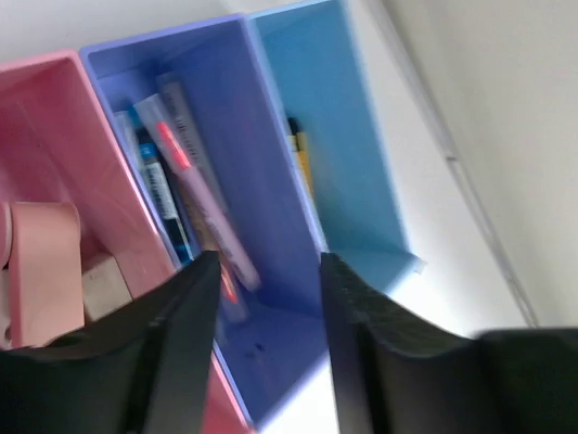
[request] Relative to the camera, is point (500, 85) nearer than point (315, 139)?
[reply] no
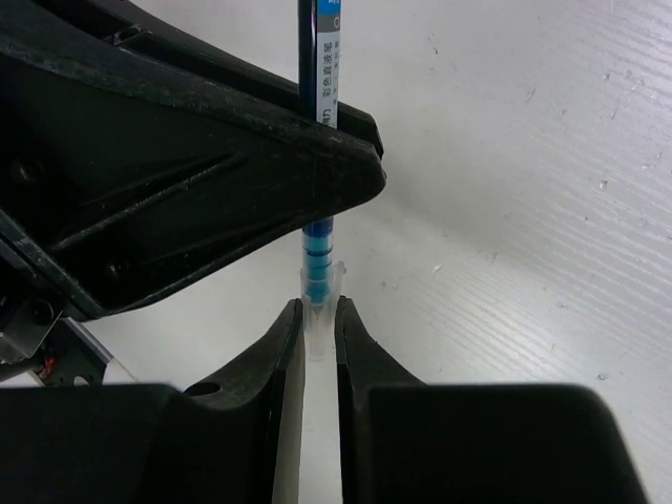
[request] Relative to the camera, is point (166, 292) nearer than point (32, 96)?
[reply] no
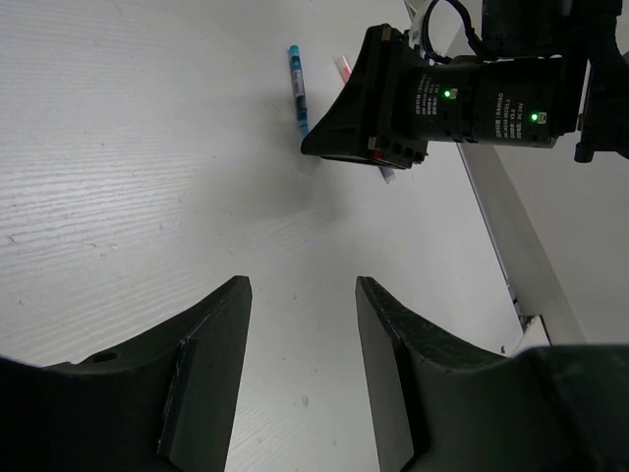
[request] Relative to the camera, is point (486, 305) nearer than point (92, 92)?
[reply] no
